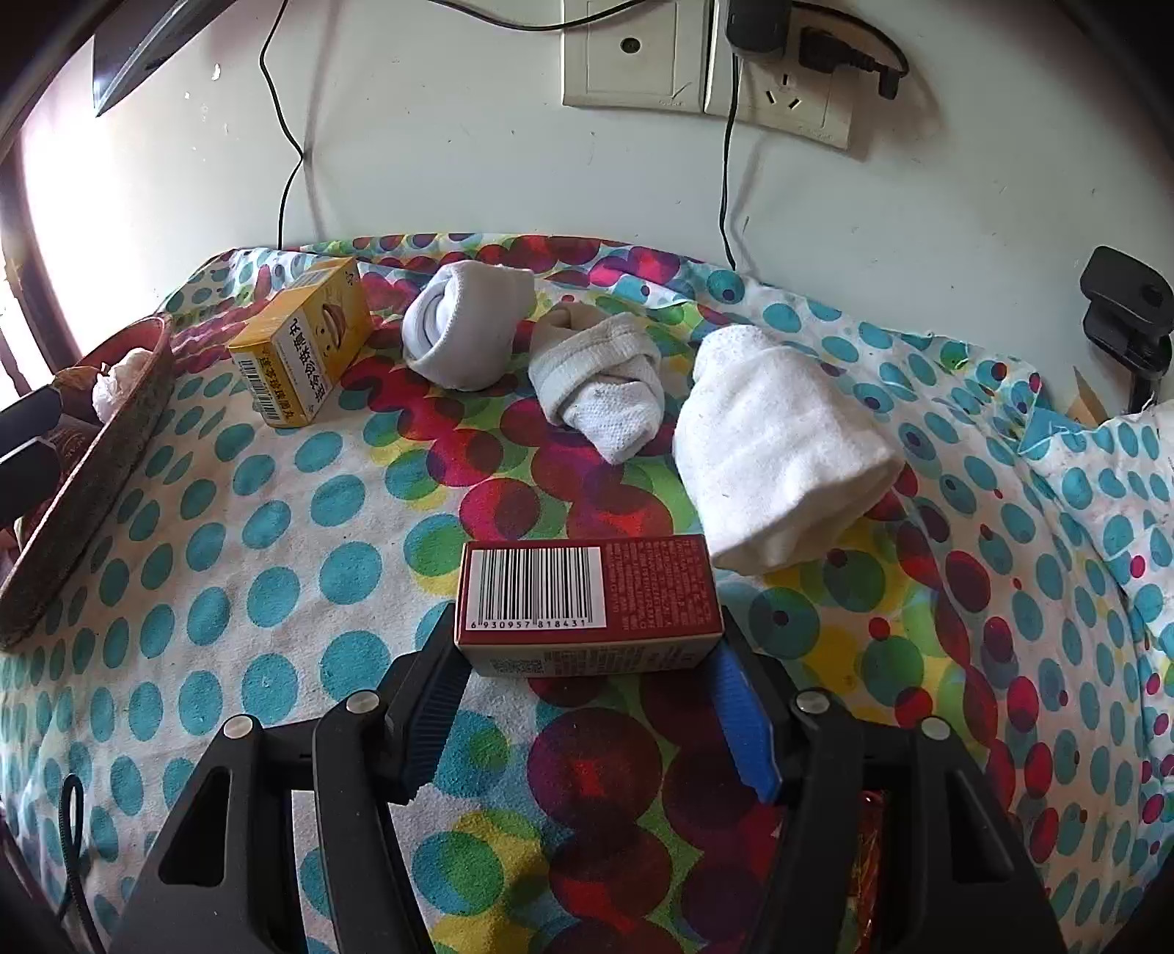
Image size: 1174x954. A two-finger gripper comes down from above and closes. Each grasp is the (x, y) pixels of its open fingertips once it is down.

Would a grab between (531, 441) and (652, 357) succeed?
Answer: Yes

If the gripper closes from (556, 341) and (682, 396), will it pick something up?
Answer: No

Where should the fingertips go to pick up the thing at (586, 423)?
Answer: [[517, 446], [666, 357]]

